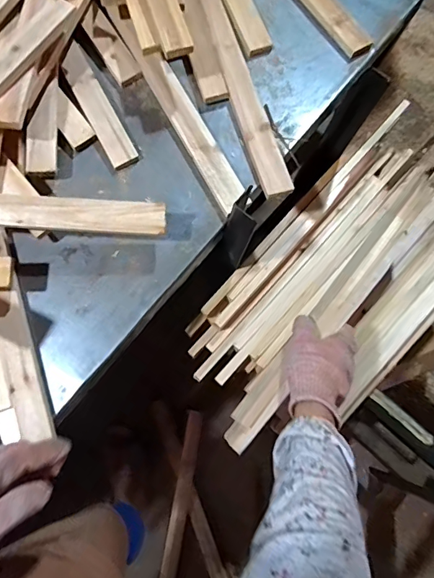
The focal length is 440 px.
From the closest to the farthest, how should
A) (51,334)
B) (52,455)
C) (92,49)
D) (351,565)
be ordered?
1. (351,565)
2. (52,455)
3. (51,334)
4. (92,49)

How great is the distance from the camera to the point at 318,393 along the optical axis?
54.9 centimetres

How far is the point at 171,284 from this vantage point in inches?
23.94

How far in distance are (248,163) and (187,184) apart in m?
0.095

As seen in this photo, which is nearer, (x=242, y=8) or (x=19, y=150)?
(x=19, y=150)

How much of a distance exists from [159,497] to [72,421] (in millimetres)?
298

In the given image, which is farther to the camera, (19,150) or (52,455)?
(19,150)

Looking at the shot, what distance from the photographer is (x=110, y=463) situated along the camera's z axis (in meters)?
1.177

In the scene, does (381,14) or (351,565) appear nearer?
(351,565)

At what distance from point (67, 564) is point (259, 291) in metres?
0.485

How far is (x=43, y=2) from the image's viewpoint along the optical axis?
0.581 m

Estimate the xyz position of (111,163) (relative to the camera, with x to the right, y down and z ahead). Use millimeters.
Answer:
(-152, -181, 620)

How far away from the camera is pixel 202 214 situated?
62.5 cm

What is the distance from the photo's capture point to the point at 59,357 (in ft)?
1.891

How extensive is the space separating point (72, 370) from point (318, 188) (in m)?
0.499

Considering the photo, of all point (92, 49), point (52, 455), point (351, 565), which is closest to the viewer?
point (351, 565)

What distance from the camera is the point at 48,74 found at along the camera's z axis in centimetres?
59.4

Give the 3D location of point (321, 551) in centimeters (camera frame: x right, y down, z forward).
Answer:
(8.7, 21.8, 38.9)

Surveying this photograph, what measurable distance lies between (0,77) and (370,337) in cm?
67.5

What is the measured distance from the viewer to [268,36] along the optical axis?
25.93 inches

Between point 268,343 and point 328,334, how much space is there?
160mm

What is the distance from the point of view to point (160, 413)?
1206 mm

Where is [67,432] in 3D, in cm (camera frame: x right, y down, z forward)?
(-38.7, 36.9, 115.4)
